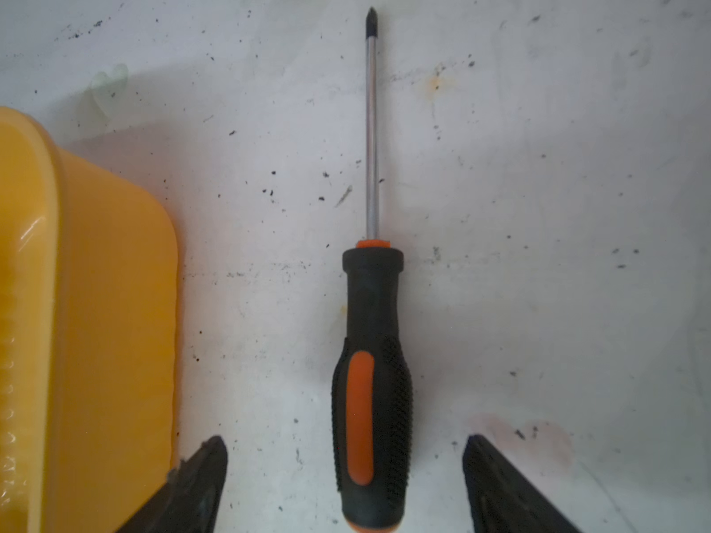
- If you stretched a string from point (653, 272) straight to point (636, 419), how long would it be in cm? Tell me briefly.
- Looks like 4.9 cm.
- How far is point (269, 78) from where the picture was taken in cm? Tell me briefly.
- I'd estimate 16.0 cm.
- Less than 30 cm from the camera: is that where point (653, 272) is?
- Yes.
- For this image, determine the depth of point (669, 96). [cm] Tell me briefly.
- 11.2 cm, roughly.
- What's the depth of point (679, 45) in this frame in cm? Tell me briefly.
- Around 11.2 cm.
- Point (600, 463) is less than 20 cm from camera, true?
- Yes.
